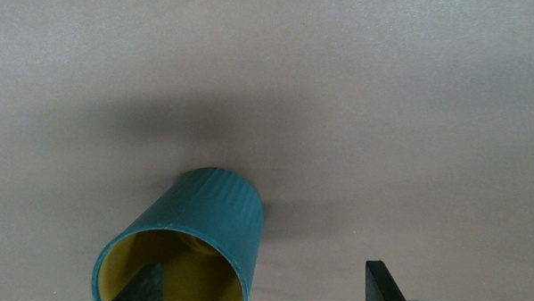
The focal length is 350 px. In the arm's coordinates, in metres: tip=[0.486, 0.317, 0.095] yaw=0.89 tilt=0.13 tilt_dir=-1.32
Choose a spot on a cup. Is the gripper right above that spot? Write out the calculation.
Cup: at (214, 213)
Going straight down, the gripper lands at: (281, 193)
Gap right in the picture ≈ -0.031 m
Gap up in the picture ≈ 0.015 m (as if seen from straight overhead; perspective puts the point's pixel below the landing spot)
Picture right, in the arm's axes = (cos(yaw), sin(yaw)) = (cos(0.89), sin(0.89)) = (0.629, 0.777)
Picture up, in the arm's axes = (-sin(yaw), cos(yaw)) = (-0.777, 0.629)
Move = gap right × picture right + gap up × picture up = -0.031 × (0.629, 0.777) + 0.015 × (-0.777, 0.629) = (-0.031, -0.015) m
New position = tip + move = (0.486, 0.317) + (-0.031, -0.015) = (0.455, 0.302) m
Distance to move = √((-0.031)² + (-0.015)²) = 0.034 m
Lined up (within 0.02 m)? 0.034 ≥ 0.02, so no
